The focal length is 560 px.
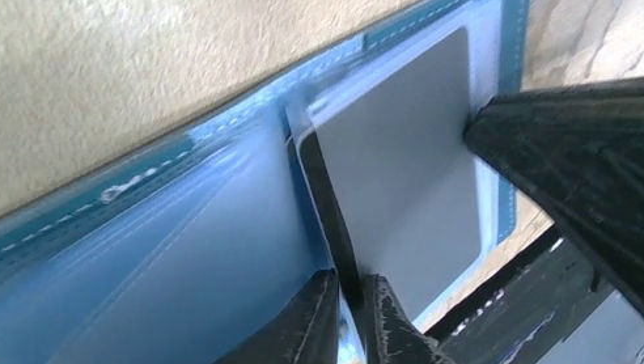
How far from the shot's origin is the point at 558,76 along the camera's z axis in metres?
0.190

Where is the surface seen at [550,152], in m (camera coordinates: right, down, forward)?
(0.057, -0.007, 0.136)

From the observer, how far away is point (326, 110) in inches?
4.84

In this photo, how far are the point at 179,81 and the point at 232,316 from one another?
0.060 meters

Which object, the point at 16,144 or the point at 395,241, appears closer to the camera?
the point at 16,144

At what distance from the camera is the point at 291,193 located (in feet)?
0.432

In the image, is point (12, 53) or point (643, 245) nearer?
point (12, 53)

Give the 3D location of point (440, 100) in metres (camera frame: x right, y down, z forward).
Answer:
(0.031, -0.021, 0.146)

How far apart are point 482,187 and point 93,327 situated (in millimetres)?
121

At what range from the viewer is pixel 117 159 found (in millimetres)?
103

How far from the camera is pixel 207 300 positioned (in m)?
0.129

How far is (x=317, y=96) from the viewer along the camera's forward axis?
122 mm

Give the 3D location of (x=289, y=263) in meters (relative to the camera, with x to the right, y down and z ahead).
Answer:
(-0.008, 0.021, 0.142)

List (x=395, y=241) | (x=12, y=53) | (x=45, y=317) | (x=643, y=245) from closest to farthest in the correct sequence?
(x=12, y=53), (x=45, y=317), (x=643, y=245), (x=395, y=241)

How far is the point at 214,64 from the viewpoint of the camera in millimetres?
105

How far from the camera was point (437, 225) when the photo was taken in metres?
0.173

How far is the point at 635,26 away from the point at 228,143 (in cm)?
17.9

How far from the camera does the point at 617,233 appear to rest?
0.431ft

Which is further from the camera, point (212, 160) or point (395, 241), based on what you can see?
point (395, 241)

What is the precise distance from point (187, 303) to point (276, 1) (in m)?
0.066

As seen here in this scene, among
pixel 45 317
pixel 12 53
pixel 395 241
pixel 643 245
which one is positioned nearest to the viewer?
pixel 12 53

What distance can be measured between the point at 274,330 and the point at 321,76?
0.174 ft

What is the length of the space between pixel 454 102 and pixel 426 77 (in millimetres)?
16
